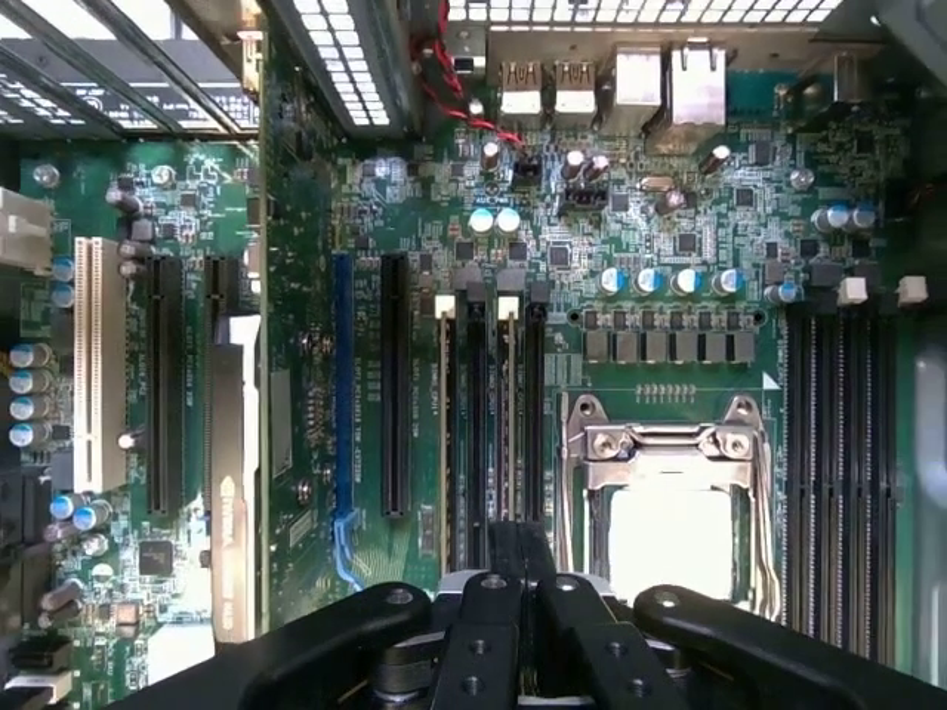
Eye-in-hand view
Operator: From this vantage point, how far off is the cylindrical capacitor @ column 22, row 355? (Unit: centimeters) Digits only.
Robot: 20.0
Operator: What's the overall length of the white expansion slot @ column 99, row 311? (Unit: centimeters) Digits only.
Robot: 8.4
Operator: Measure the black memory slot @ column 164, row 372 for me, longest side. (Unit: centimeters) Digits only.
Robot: 8.8
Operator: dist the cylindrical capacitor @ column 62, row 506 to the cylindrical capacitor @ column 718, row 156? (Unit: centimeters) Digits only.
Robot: 25.5
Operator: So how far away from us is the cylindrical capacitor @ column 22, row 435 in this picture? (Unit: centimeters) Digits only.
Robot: 19.9
